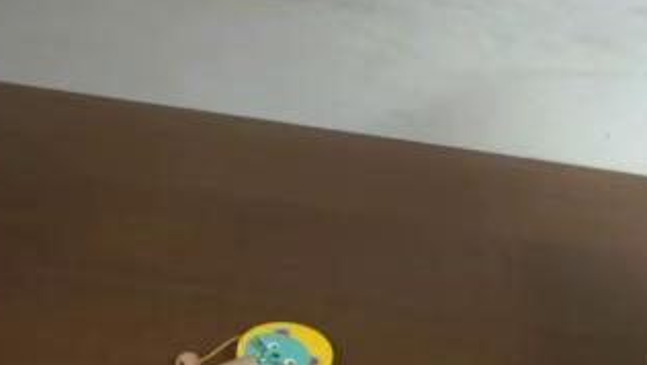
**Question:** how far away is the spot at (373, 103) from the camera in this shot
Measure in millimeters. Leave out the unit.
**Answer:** 617

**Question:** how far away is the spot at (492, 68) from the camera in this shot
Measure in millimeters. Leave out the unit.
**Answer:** 581

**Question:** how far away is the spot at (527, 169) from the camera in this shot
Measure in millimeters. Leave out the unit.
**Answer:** 592

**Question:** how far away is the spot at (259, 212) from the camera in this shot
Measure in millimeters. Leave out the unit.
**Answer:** 493

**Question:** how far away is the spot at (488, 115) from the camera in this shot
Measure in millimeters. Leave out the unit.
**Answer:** 600

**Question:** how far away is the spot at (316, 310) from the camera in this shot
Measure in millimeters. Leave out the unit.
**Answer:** 392

